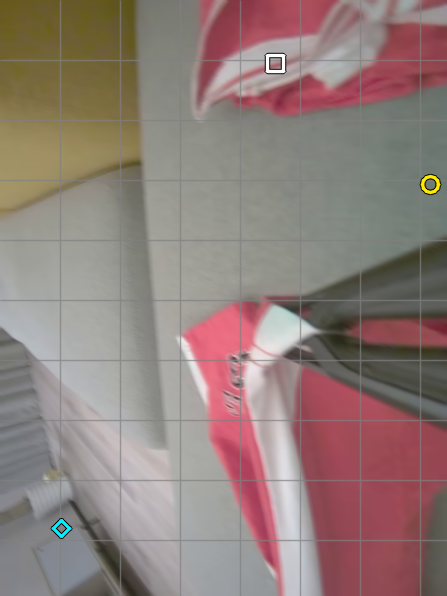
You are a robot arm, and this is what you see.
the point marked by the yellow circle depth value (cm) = 16
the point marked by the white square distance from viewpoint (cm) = 19
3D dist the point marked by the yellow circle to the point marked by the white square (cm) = 12
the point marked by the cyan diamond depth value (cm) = 271
